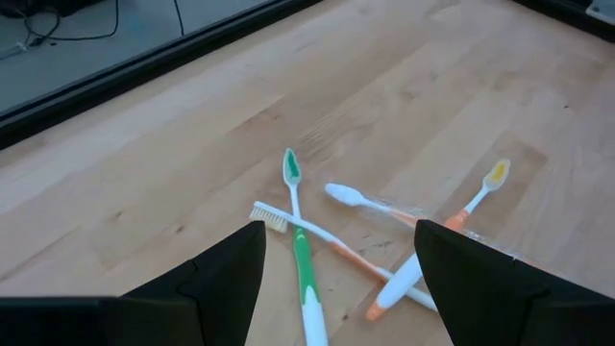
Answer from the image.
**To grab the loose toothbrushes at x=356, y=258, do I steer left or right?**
The answer is right.

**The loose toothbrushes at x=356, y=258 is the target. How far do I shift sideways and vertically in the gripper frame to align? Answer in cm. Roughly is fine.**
It's 2 cm right and 8 cm down in the gripper's frame.

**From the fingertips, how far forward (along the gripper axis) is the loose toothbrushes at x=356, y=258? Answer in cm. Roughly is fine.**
10 cm from the fingertips.

